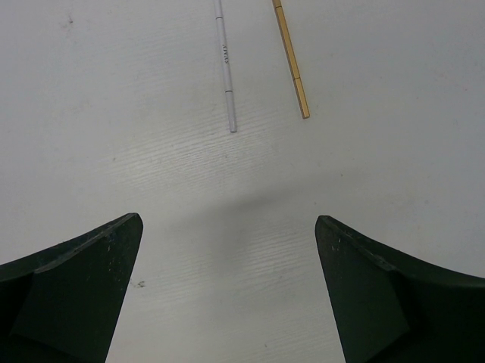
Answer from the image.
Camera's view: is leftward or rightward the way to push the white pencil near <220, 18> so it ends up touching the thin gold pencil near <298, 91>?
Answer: Rightward.
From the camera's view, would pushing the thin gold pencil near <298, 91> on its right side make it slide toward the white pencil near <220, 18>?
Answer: Yes.
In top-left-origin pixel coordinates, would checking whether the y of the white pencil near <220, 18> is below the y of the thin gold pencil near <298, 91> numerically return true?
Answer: Yes.
